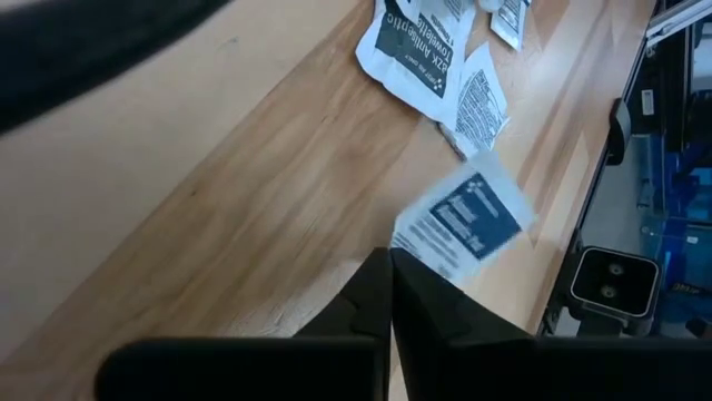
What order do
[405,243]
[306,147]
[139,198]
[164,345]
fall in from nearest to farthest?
[164,345] < [139,198] < [306,147] < [405,243]

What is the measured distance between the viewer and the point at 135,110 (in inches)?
2.23

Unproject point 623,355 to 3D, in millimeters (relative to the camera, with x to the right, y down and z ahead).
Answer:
(26, 15, 35)

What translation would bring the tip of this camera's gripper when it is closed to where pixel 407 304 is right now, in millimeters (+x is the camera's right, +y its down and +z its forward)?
(1, 3, -30)

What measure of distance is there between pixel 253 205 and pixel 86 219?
27 millimetres

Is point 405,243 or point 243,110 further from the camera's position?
point 405,243

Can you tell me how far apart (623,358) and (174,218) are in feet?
0.212

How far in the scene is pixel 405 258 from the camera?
0.096 metres

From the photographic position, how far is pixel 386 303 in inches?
2.78

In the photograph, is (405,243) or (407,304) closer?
(407,304)

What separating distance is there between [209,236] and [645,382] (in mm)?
65

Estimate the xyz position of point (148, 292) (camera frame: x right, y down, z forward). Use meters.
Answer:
(-0.035, 0.015, 0.060)

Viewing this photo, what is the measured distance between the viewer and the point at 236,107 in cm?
6.7

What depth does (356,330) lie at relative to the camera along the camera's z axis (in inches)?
2.36

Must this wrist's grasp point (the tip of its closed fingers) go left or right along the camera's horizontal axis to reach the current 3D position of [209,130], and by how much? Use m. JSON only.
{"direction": "left", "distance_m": 0.037}

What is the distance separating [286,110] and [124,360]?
0.053m

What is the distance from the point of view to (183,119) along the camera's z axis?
0.200 feet

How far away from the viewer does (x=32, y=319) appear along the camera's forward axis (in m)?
0.051

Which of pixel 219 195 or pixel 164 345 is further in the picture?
pixel 219 195

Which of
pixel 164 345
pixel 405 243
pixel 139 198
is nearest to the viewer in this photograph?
pixel 164 345

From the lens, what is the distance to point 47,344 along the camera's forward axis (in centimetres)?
5.3

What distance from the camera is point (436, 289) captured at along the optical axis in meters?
0.077

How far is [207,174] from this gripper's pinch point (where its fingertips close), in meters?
0.063

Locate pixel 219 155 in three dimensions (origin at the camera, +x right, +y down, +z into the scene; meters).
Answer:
(-0.025, -0.009, 0.066)
